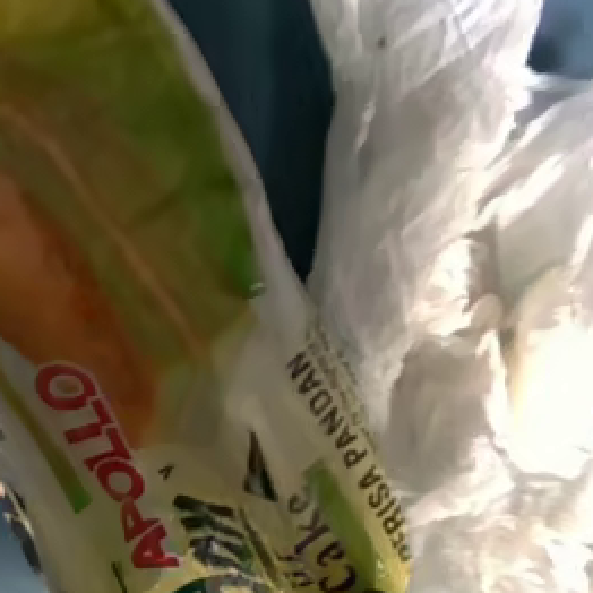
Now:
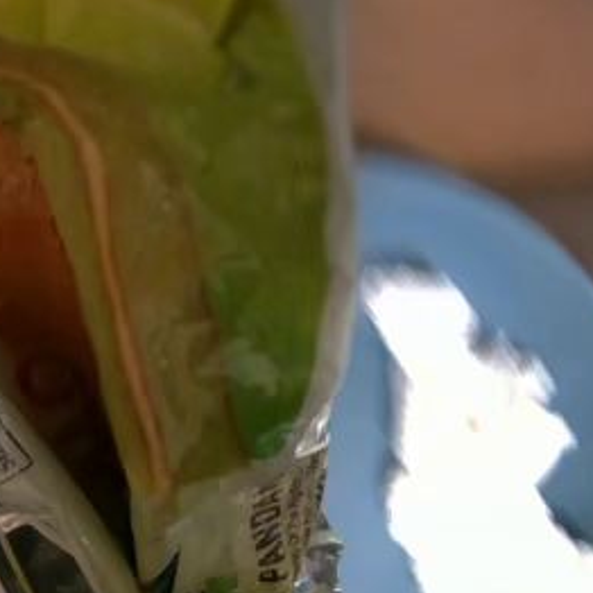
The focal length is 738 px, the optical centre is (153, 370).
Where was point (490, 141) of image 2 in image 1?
out of view
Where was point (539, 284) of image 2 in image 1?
out of view
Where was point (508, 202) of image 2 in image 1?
out of view
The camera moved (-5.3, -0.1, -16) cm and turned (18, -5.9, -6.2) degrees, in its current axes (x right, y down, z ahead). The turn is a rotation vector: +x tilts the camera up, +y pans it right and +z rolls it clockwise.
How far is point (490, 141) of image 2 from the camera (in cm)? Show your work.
In image 1: out of view, so can't triangulate
Depth by eye ~ 28.4 cm
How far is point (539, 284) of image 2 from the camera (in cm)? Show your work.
In image 1: out of view, so can't triangulate
Depth by eye ~ 22.8 cm
